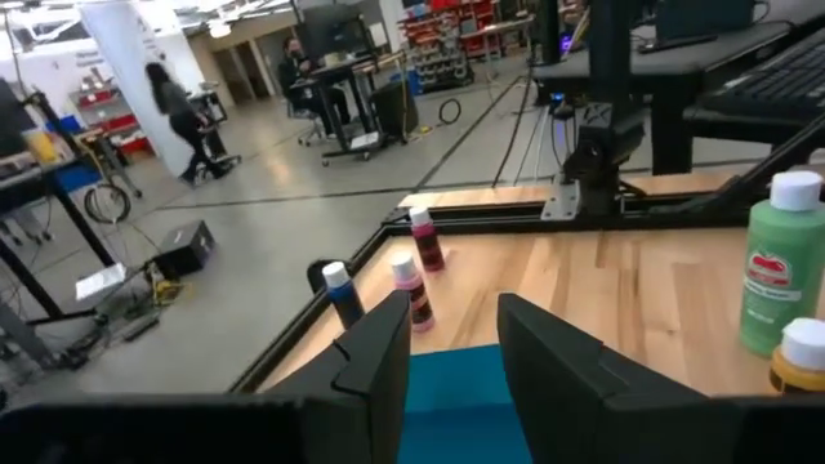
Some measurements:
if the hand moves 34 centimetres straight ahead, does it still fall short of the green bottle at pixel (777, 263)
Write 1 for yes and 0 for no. 0
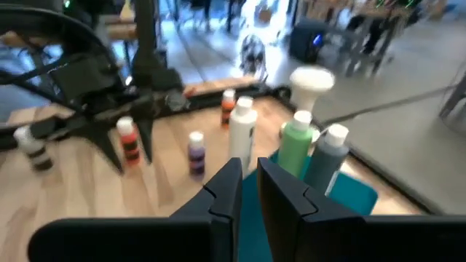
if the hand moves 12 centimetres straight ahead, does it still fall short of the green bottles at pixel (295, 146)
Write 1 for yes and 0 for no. 1
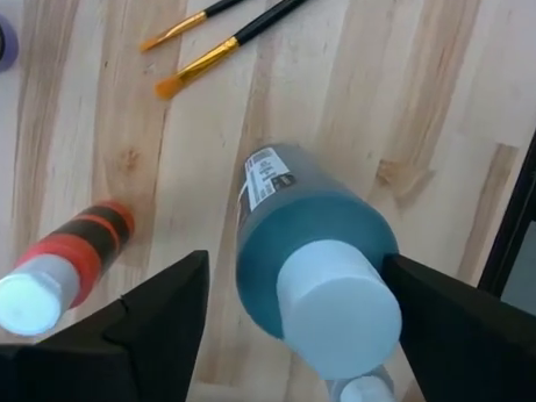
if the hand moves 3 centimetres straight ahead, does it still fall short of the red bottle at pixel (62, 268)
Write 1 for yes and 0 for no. 1
